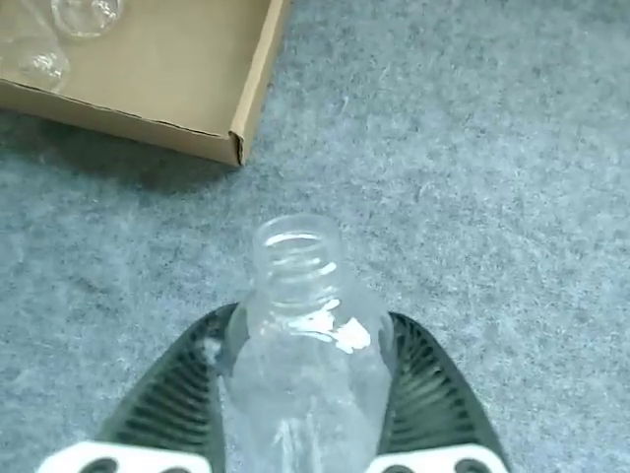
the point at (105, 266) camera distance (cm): 21
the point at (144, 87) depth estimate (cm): 23
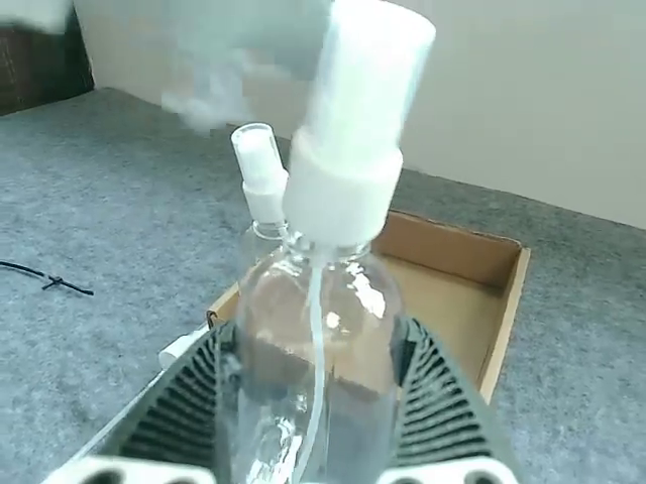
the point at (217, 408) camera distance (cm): 9
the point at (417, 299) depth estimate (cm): 33
